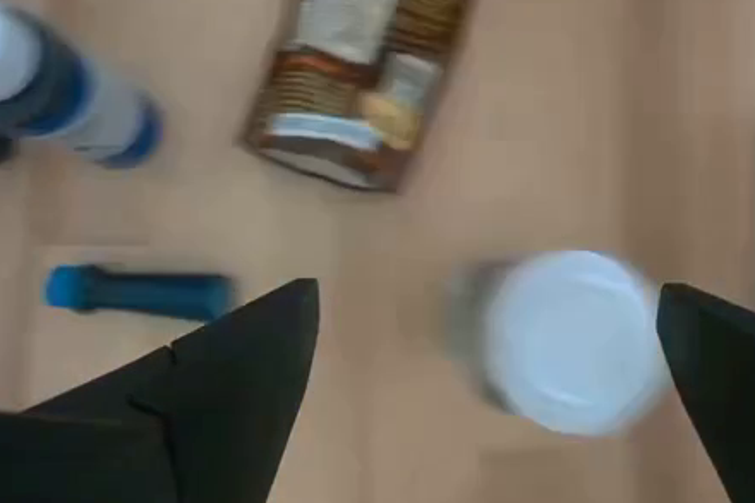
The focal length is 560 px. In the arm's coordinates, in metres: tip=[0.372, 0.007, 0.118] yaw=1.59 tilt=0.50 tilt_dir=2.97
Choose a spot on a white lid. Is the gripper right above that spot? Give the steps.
White lid: pixel (577, 342)
Going straight down, the gripper lands at: (441, 287)
Gap right in the picture ≈ 0.024 m
Gap up in the picture ≈ -0.011 m
Picture right, in the arm's axes = (cos(yaw), sin(yaw)) = (cos(1.59), sin(1.59)) = (-0.019, 1.000)
Picture up, in the arm's axes = (-sin(yaw), cos(yaw)) = (-1.000, -0.019)
Move = gap right · picture right + gap up · picture up = 0.024 · (-0.019, 1.000) + (-0.011) · (-1.000, -0.019) = (0.011, 0.024) m
Target = tip + move = (0.372, 0.007) + (0.011, 0.024) = (0.383, 0.031) m
Length of the move = √(0.011² + 0.024²) = 0.026 m
Lined up (within 0.02 m)? 0.026 ≥ 0.02, so no
